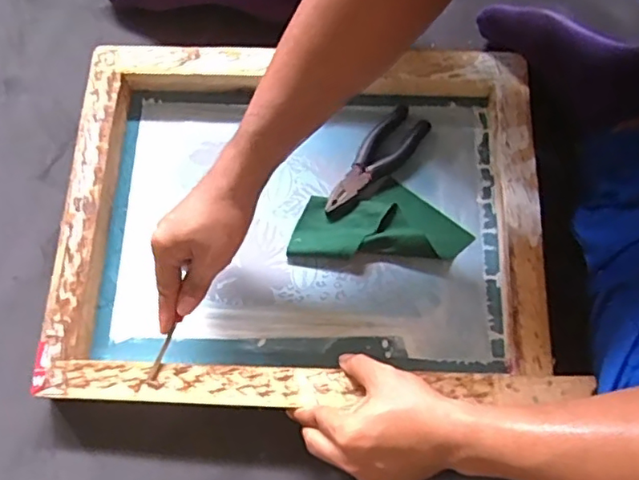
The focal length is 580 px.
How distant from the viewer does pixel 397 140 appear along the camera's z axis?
0.633 m

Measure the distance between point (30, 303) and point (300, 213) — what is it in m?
0.292

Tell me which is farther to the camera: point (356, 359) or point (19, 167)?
point (19, 167)

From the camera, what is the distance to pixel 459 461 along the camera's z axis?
0.451 metres

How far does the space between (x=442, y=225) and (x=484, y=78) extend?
165 millimetres

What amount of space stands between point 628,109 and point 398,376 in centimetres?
34.4

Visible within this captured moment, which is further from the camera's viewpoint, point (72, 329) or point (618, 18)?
point (618, 18)

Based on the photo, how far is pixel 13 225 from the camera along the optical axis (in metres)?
0.597

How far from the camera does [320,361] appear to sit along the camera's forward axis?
56.2 cm

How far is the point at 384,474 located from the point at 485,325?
184mm

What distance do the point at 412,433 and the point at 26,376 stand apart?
1.238 feet

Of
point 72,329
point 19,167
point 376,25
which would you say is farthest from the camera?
point 19,167

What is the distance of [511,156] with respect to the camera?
585 mm

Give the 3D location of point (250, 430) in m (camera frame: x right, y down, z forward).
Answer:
(-0.063, 0.174, 0.528)

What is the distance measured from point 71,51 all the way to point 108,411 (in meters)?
0.402

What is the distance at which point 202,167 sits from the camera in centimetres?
62.8

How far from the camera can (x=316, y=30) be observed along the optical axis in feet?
1.390

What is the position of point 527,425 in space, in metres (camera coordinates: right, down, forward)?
(0.155, 0.138, 0.431)

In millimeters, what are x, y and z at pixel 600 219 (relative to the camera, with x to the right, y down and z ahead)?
(267, -19, 550)

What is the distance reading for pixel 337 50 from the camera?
43.6 cm

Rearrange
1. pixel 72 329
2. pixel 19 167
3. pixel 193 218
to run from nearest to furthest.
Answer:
1. pixel 193 218
2. pixel 72 329
3. pixel 19 167

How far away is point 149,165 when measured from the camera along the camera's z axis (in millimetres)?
623
